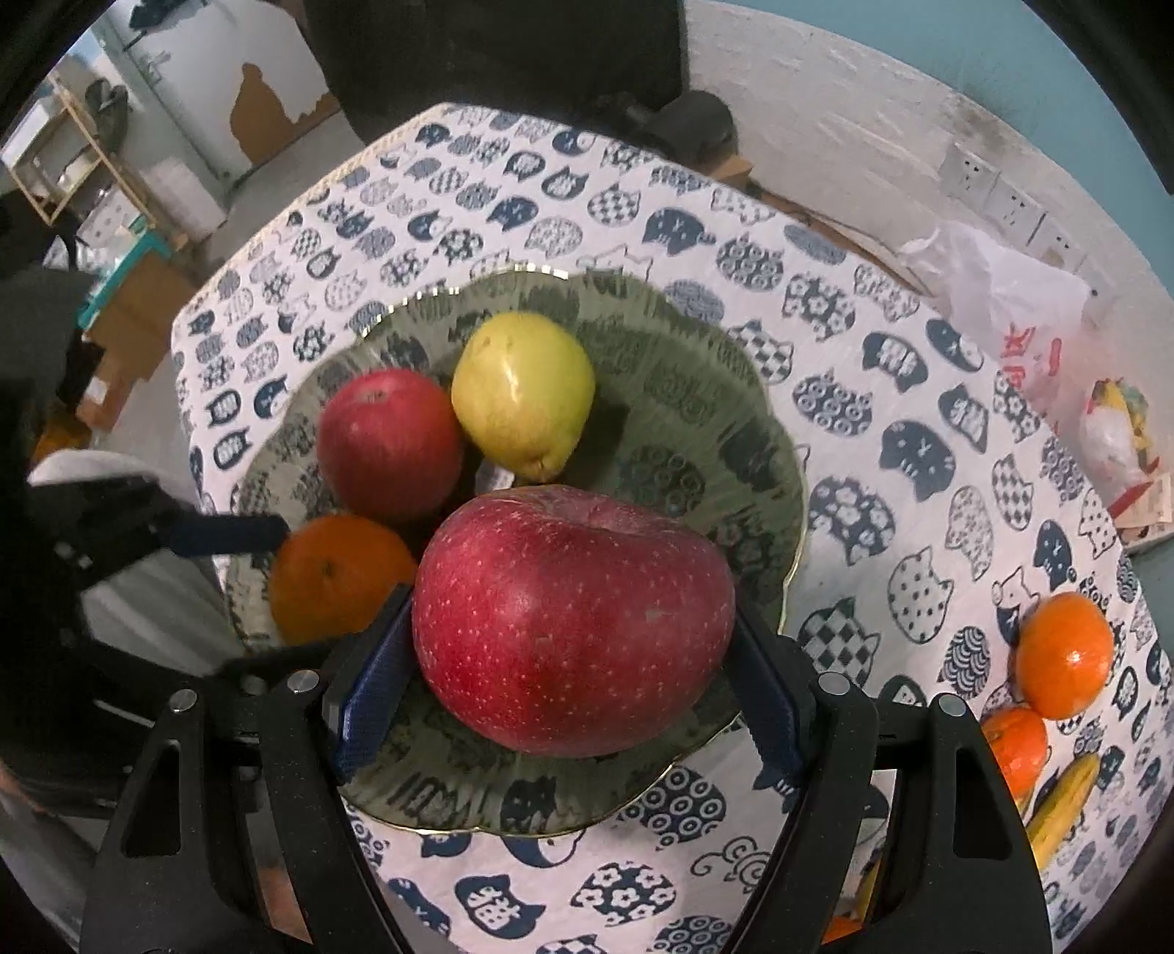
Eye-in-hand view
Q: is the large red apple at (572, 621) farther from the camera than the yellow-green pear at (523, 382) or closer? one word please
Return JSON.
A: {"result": "closer"}
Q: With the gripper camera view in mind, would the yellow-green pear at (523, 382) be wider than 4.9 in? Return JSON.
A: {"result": false}
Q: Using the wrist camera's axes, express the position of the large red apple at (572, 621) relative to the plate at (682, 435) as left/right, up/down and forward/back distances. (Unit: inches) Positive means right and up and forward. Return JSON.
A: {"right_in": -2.1, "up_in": -1.7, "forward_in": -5.3}
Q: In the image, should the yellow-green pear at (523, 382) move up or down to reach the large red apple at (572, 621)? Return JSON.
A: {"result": "down"}
